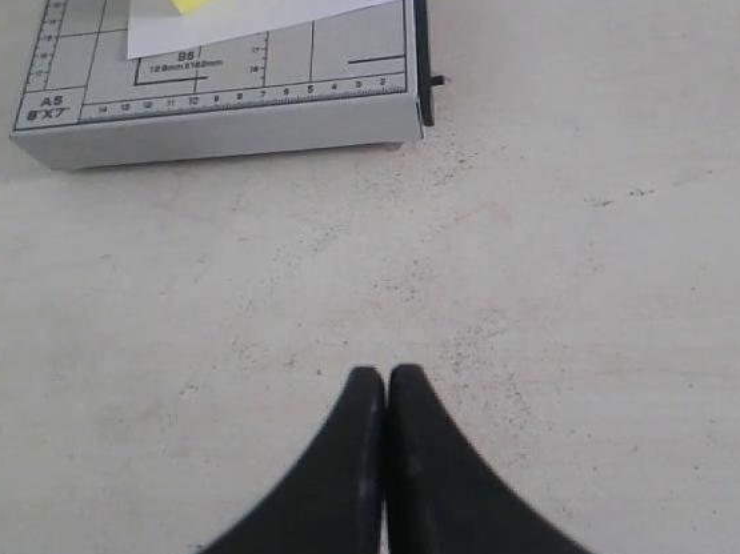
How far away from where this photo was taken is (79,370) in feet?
0.932

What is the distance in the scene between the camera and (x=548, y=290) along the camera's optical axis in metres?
0.258

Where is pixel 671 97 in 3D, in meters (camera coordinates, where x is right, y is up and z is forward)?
(0.130, 0.078, 0.278)

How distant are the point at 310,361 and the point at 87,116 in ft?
0.469

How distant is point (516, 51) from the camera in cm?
30.3

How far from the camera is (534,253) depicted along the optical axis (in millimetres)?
264

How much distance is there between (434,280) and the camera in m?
0.269

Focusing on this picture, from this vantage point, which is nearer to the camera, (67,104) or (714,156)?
(714,156)

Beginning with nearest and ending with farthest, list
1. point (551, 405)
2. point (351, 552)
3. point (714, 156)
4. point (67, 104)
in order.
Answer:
1. point (351, 552)
2. point (551, 405)
3. point (714, 156)
4. point (67, 104)

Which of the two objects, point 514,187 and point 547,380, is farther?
point 514,187

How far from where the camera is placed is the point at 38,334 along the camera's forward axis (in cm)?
29.4

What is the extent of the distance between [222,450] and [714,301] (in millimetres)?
194

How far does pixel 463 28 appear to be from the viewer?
314 millimetres

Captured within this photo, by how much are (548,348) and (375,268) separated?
7.7 centimetres

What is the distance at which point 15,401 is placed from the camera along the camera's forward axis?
0.284 metres

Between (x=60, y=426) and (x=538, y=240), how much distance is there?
208mm

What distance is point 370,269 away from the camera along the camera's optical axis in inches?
10.86

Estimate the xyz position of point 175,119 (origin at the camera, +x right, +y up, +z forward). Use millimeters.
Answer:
(-82, 66, 276)

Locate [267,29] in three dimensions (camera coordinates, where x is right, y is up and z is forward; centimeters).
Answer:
(-4.5, 10.9, 28.5)

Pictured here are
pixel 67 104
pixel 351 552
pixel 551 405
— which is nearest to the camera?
pixel 351 552

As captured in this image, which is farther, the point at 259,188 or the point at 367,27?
the point at 259,188

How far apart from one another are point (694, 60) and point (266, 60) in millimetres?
187

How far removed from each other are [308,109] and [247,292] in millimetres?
81
